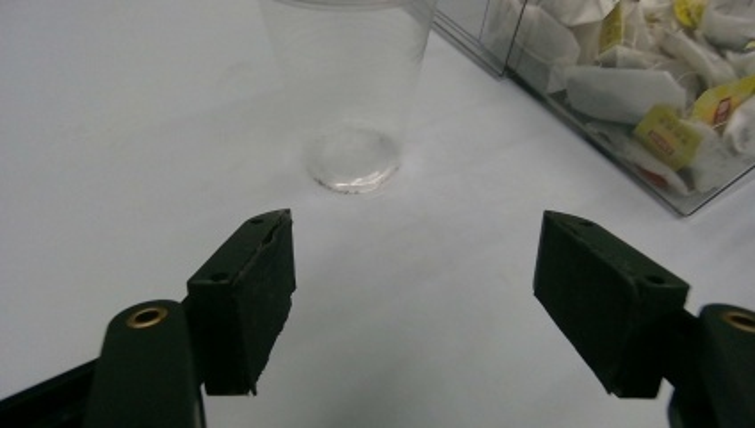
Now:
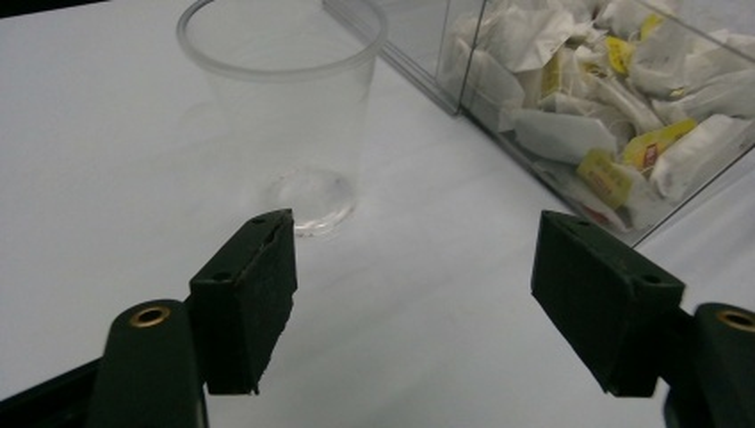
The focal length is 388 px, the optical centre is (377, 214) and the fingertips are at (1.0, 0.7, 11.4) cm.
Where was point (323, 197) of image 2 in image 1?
[367, 155]
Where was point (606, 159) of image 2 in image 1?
[671, 115]
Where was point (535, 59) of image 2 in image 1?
[595, 10]
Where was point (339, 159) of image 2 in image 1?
[385, 117]
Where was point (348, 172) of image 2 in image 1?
[392, 131]
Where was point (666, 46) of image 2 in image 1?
out of view
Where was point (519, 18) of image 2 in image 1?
out of view
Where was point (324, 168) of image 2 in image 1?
[369, 127]
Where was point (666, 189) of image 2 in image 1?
[742, 145]
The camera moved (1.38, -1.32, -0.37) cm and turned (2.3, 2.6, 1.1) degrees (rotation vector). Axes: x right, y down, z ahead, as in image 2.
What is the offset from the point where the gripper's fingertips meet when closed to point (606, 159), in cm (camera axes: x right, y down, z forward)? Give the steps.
Same point in image 1: (671, 115)
Lens distortion: small
With the camera's turn undone = (671, 115) rotated by (-2.3, -2.6, -1.1) degrees = (640, 129)
Parallax in x = 640 − 606 = 34 px
Pixels from centre = 640 − 377 = 263 px
Depth = (focal length × move right − pixels from centre × move ahead) ÷ parallax = (388 × 1.38 − 263 × (-0.37)) ÷ 34 = (535.44 − (-97.31)) ÷ 34 = 632.75 ÷ 34 = 18.6 cm
Right of the camera = (x − centre x) × depth ÷ focal length = (606 − 377) × 18.6 ÷ 388 = 11.0 cm
Down from the camera = (y − centre y) × depth ÷ focal length = (159 − 214) × 18.6 ÷ 388 = -2.6 cm
Offset = (right, down, depth) − fingertips = (11.0, -2.6, 18.6) − (1.0, 0.7, 11.4) = (10.0, -3.3, 7.2) cm
Between the fingers? no
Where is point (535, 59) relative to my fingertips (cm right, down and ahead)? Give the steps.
Same point in image 1: (595, 10)
Lens distortion: small
With the camera's turn undone = (595, 10) rotated by (-2.3, -2.6, -1.1) degrees = (565, 30)
Parallax in x = 565 − 535 = 30 px
Pixels from centre = 565 − 377 = 188 px
Depth = (focal length × move right − pixels from centre × move ahead) ÷ parallax = (388 × 1.38 − 188 × (-0.37)) ÷ 30 = (535.44 − (-69.56)) ÷ 30 = 605 ÷ 30 = 20.2 cm
Right of the camera = (x − centre x) × depth ÷ focal length = (535 − 377) × 20.2 ÷ 388 = 8.2 cm
Down from the camera = (y − centre y) × depth ÷ focal length = (59 − 214) × 20.2 ÷ 388 = -8.1 cm
Offset = (right, down, depth) − fingertips = (8.2, -8.1, 20.2) − (1.0, 0.7, 11.4) = (7.2, -8.8, 8.8) cm
Between the fingers? no
